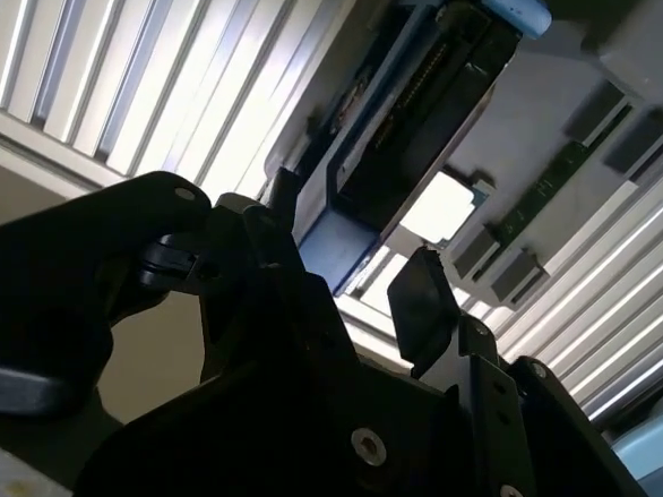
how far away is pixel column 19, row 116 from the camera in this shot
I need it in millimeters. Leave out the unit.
276
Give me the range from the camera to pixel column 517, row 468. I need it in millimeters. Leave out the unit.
70
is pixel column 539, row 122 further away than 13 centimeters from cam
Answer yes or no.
yes
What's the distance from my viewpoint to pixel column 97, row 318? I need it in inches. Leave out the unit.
2.6
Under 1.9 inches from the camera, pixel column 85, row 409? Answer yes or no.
no
